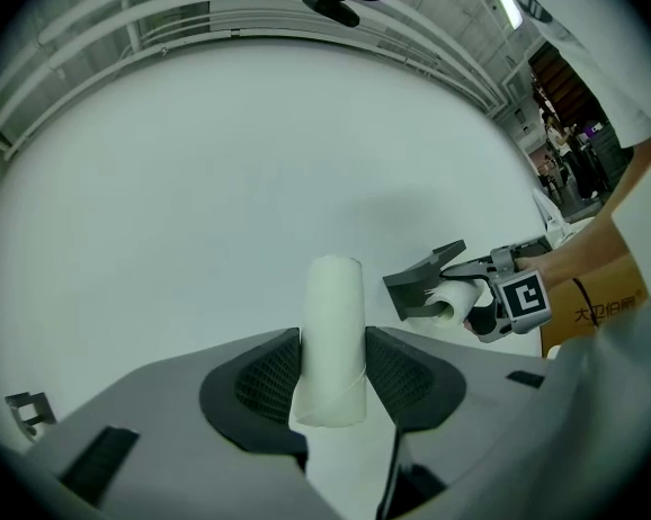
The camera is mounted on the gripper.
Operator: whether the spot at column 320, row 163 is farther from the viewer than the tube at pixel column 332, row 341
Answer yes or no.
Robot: yes
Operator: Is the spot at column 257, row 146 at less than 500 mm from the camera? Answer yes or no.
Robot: yes
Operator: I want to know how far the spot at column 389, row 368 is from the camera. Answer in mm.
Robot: ~86 mm
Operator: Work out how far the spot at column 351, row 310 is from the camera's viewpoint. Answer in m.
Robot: ~0.116 m
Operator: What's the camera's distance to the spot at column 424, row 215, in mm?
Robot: ~435 mm
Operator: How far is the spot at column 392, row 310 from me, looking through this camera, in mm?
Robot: ~325 mm
